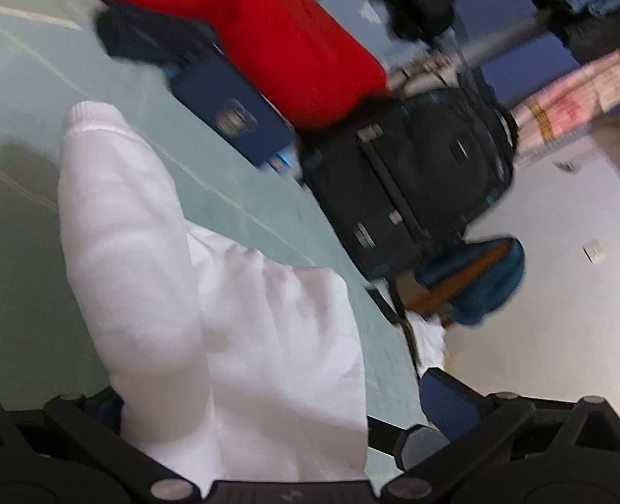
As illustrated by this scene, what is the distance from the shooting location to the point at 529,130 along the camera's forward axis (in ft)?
6.000

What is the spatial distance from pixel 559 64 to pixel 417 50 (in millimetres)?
1403

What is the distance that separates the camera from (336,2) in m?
1.565

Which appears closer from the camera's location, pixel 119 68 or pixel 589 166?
pixel 119 68

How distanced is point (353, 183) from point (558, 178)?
5.159ft

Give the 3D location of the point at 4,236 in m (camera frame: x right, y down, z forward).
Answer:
(-0.183, -0.013, 0.193)

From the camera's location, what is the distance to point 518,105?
187.1 centimetres

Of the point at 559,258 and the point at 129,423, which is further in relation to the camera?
the point at 559,258

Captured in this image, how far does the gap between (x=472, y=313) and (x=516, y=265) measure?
0.815 feet

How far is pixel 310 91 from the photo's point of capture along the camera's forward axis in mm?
730

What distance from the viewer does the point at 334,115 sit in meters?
0.801

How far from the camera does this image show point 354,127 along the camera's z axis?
767mm

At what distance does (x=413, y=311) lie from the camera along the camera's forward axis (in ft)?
4.786

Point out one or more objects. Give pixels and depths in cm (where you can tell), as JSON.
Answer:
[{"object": "dark cloth", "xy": [132, 36], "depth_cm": 39.6}, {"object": "black backpack", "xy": [404, 169], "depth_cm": 75.8}, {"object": "navy box", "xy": [235, 110], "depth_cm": 51.8}, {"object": "blue bag", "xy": [474, 283], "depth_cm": 138.1}, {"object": "white sweatshirt", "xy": [240, 322]}, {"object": "red quilt", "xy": [240, 2], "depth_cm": 54.3}]

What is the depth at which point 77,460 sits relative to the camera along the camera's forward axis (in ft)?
0.228

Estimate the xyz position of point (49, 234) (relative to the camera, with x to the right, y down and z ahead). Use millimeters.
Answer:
(-171, -14, 226)

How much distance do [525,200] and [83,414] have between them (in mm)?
2117

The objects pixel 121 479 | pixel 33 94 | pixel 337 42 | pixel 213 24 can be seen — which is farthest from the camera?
pixel 337 42
